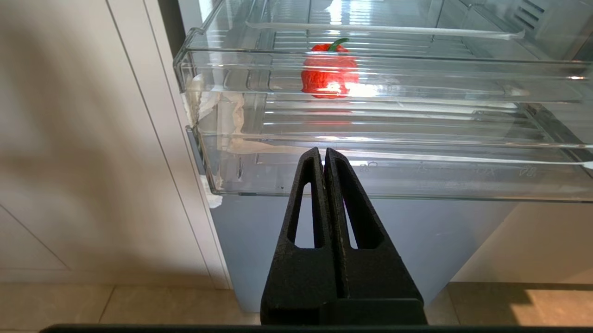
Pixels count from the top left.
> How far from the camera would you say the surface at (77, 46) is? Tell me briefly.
Maybe 17.7 inches.
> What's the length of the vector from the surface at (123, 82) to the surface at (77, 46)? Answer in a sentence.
It comes to 3.0 inches.
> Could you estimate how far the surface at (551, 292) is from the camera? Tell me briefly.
Somewhere near 40.9 inches.
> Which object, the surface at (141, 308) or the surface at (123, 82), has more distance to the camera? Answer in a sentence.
The surface at (141, 308) is further away.
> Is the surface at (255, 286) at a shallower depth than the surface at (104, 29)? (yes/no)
no
